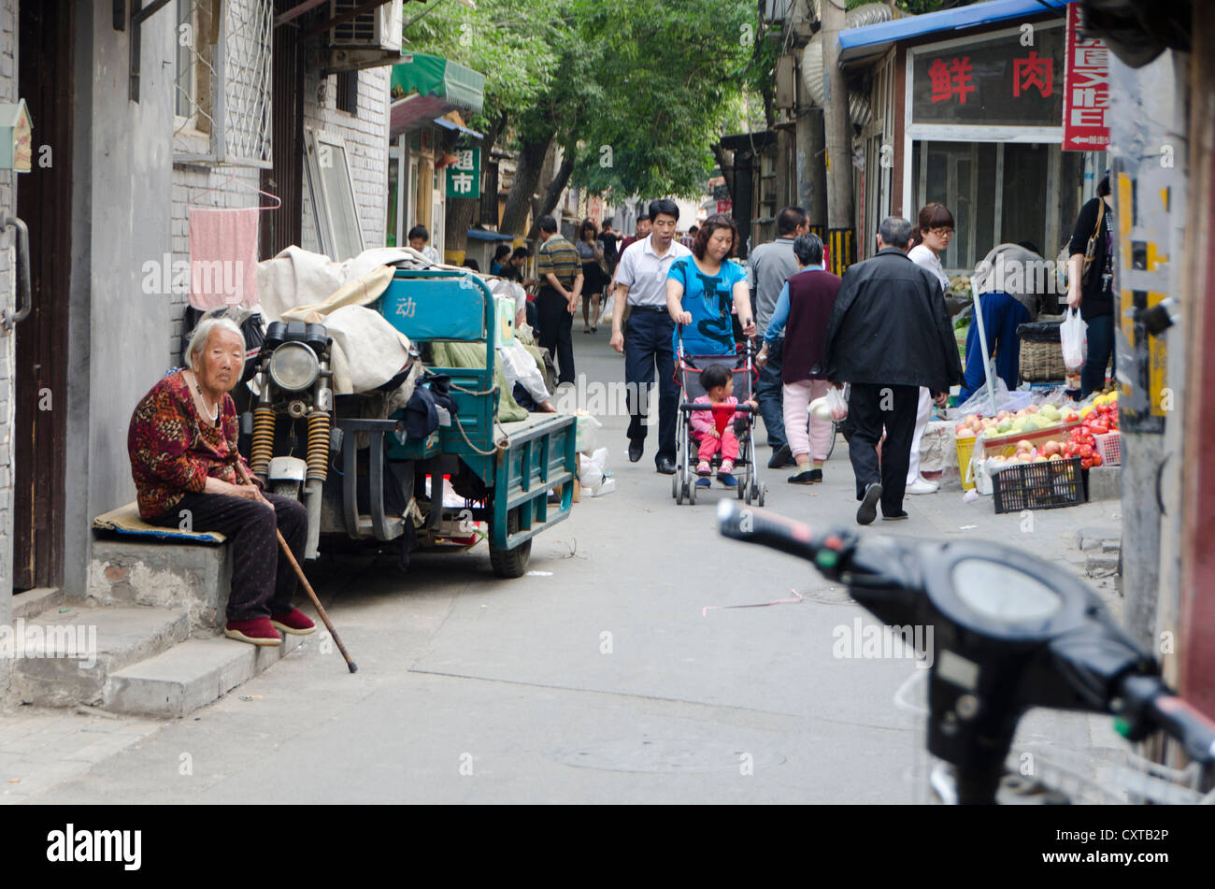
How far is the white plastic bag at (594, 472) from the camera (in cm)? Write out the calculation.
Opposite edges: (597, 449), (597, 497)
True size ≈ 35.6 cm
Size in pixels = 497 − 449 = 48 px
Focal length ≈ 1530 px
Depth = focal length × true size / size in pixels = 1530 × 35.6 / 48 = 1134.8 cm
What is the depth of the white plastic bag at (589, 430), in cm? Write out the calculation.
Opposite edges: (586, 410), (588, 455)
True size ≈ 31.3 cm
Size in pixels = √((588 − 586)² + (455 − 410)²) = 45 px
Depth = focal length × true size / size in pixels = 1530 × 31.3 / 45 = 1064.2 cm
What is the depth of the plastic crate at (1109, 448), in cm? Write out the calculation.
Opposite edges: (1110, 431), (1110, 466)
True size ≈ 23.0 cm
Size in pixels = 466 − 431 = 35 px
Depth = focal length × true size / size in pixels = 1530 × 23.0 / 35 = 1005.4 cm
